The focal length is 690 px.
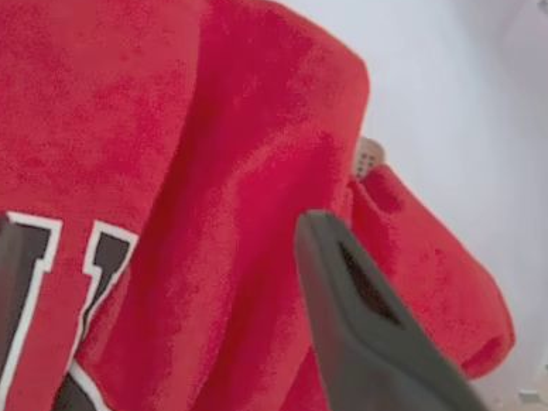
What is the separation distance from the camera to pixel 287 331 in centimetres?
15.0

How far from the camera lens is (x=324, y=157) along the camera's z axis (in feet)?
0.506

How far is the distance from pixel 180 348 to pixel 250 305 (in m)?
0.020

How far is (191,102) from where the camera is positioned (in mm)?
154

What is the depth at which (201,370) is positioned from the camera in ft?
0.468

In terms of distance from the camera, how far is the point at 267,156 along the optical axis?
0.148m

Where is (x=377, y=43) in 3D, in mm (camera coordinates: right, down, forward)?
(32, -51, 224)

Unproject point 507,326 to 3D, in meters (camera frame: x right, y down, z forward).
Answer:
(0.058, 0.031, 0.187)

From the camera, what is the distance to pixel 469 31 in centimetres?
22.8

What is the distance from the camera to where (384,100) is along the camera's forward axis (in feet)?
0.736

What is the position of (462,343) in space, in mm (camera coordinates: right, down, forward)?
(44, 33, 175)

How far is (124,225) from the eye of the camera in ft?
0.437

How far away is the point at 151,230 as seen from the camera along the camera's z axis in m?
0.146
